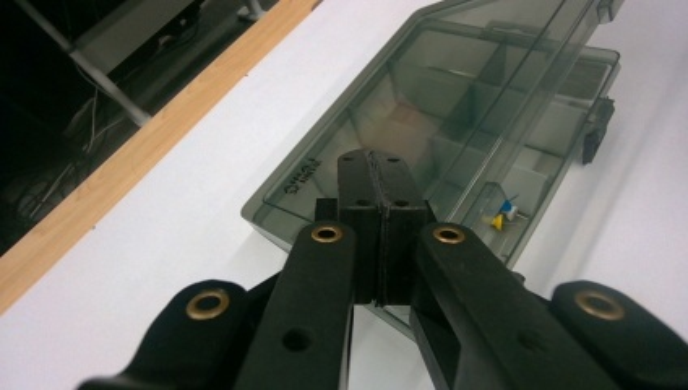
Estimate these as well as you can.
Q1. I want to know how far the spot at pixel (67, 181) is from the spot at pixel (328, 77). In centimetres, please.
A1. Roughly 165.1 cm.

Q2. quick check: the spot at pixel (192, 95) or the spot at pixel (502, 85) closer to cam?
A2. Looks like the spot at pixel (502, 85).

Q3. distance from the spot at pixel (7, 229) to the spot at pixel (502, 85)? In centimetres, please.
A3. ~167.5 cm

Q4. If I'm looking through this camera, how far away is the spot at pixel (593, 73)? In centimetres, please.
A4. Maybe 19.1 cm.

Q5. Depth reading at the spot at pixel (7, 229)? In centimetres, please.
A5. Maybe 125.0 cm.

